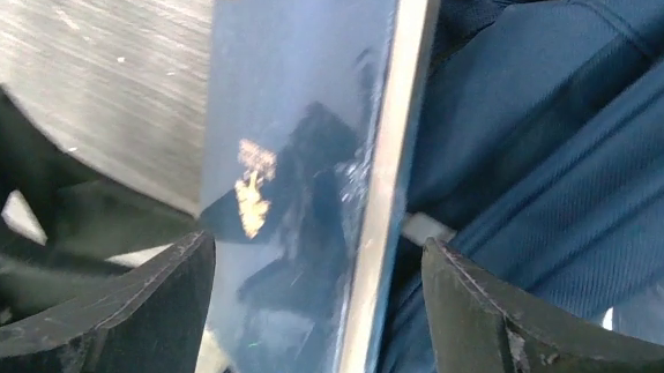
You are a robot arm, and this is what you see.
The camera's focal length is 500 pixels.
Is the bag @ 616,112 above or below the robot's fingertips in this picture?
above

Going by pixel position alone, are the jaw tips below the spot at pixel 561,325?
no

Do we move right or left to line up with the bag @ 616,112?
right

